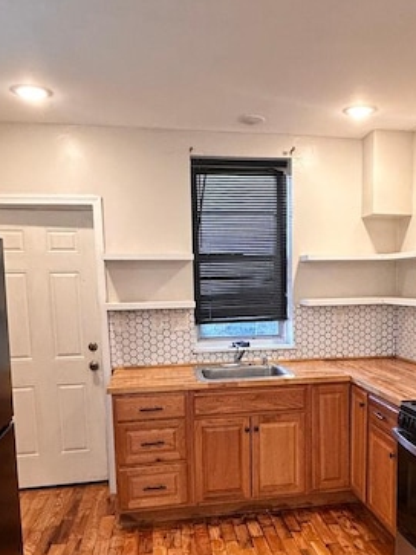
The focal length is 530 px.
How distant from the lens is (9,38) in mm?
2619

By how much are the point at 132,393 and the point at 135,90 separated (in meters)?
1.75

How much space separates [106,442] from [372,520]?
6.67 feet

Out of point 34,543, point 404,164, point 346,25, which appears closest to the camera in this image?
point 346,25

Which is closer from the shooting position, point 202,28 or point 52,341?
point 202,28

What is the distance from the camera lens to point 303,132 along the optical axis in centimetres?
397

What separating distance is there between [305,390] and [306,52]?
1941 mm

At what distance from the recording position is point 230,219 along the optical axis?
162 inches

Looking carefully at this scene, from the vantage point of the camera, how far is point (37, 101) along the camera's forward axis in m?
3.47

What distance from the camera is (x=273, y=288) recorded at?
411cm

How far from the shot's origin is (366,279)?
4103 mm

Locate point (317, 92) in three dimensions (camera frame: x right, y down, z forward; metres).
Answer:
(0.64, -1.02, 3.12)

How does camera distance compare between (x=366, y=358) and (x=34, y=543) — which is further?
(x=366, y=358)

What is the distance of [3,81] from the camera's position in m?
3.16

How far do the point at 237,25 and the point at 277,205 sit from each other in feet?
6.20

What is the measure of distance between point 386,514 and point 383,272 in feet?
6.40

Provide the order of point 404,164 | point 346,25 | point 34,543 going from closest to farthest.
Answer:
point 346,25 → point 34,543 → point 404,164

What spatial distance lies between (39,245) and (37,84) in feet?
3.91

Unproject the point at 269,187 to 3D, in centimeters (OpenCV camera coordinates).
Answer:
(50, -66, 413)

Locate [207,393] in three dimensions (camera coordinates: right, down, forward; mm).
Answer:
(10, 748, 3307)

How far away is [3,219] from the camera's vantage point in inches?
158

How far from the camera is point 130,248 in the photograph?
157 inches

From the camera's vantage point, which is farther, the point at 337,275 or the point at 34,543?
the point at 337,275
